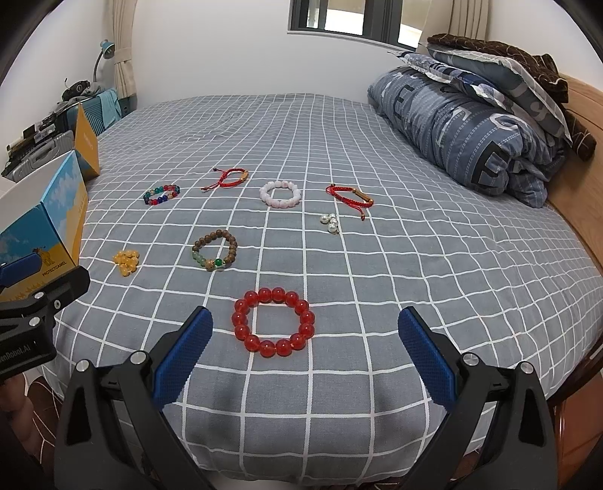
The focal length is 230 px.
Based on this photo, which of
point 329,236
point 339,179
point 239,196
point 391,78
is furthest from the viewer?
point 391,78

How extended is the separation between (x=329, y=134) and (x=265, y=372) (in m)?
0.735

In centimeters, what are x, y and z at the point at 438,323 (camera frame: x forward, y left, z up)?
(20.6, -13.7, -8.1)

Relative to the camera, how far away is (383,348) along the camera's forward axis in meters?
0.181

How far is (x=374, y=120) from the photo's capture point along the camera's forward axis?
891 mm

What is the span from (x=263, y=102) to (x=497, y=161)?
0.999 meters

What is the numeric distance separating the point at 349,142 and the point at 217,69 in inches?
36.23

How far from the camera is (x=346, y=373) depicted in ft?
0.535

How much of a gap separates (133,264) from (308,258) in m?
0.216

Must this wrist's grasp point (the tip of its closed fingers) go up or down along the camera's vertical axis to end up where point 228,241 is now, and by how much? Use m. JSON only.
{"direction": "up", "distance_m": 0.042}

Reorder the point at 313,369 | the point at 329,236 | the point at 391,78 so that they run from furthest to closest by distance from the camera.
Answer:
1. the point at 391,78
2. the point at 329,236
3. the point at 313,369

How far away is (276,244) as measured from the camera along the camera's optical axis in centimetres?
27.3

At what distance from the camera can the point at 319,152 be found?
57.1 cm

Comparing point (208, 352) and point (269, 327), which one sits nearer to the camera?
point (208, 352)

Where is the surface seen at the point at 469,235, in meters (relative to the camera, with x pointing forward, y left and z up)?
(0.315, -0.266, 0.017)

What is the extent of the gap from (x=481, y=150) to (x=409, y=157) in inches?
10.56

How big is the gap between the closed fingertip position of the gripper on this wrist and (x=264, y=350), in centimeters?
7.5

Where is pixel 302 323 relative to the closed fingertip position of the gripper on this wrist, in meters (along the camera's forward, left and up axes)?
(0.071, 0.006, -0.033)

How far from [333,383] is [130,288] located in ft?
0.742

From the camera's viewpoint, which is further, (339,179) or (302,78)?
(302,78)

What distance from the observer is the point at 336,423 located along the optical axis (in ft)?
0.431

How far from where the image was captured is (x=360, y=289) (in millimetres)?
234

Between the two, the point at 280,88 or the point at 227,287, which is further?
the point at 280,88

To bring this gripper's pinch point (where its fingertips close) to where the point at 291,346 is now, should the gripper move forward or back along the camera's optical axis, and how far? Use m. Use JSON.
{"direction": "forward", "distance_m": 0.050}

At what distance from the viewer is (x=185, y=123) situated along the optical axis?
0.781 metres

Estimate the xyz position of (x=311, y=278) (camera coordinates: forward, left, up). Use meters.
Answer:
(0.241, -0.004, -0.034)

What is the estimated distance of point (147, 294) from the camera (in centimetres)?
19.5
